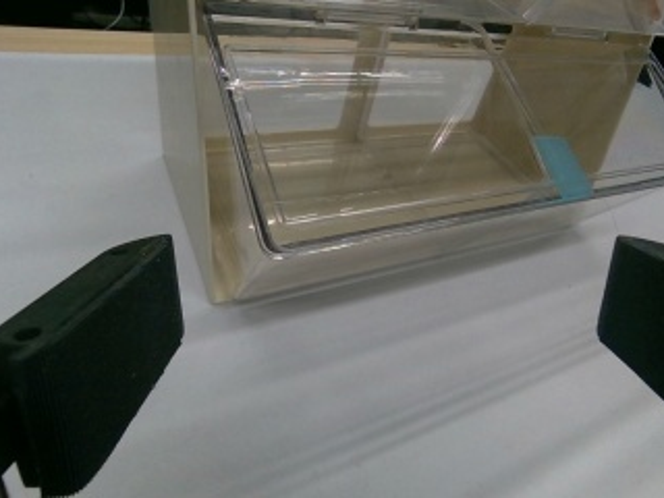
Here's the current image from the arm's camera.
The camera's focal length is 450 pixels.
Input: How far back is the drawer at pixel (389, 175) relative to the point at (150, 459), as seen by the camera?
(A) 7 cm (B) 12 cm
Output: B
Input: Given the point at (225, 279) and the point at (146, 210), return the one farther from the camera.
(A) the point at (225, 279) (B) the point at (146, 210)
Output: B
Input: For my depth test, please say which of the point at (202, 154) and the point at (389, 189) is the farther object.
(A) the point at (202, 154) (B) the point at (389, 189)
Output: B
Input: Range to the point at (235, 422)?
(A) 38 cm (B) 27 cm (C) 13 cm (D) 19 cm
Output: D
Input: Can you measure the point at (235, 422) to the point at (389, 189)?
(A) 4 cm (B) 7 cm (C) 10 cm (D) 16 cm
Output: D
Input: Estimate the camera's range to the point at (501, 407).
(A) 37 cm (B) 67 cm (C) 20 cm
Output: C
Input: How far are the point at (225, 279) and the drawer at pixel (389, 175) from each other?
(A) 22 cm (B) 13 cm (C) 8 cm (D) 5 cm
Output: B
